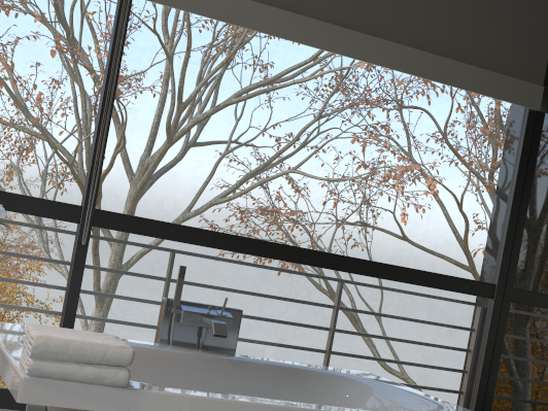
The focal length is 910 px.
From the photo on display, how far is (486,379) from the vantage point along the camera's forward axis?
564 cm

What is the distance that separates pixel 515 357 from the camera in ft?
17.9

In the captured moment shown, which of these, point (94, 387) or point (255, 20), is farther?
point (255, 20)

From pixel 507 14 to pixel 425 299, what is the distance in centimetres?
261

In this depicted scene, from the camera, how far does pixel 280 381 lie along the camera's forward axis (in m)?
4.25

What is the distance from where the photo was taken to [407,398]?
4.04 meters

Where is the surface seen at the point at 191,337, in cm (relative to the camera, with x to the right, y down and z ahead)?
(-40, 63, 434)

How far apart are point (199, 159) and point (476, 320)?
14.3 ft

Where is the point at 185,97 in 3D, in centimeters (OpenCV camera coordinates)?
(-64, -78, 669)

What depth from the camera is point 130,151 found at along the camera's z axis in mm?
6411

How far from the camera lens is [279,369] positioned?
4.29 meters

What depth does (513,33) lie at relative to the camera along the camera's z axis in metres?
5.65

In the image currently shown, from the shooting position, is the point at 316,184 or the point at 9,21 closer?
the point at 9,21

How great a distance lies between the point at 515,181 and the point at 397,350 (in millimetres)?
2083

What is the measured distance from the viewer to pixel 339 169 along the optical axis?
7.06 metres

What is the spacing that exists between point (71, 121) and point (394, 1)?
7.87 ft

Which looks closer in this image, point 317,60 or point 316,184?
point 316,184

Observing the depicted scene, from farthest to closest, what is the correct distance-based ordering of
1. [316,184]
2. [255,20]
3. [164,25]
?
[164,25], [316,184], [255,20]

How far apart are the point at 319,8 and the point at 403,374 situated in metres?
16.1

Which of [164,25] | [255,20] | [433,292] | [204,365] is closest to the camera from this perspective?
[204,365]

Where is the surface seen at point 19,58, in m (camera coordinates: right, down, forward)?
(-1.77, -1.02, 6.37)

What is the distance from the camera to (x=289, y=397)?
4.25 m

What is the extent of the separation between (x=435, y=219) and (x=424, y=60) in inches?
95.7
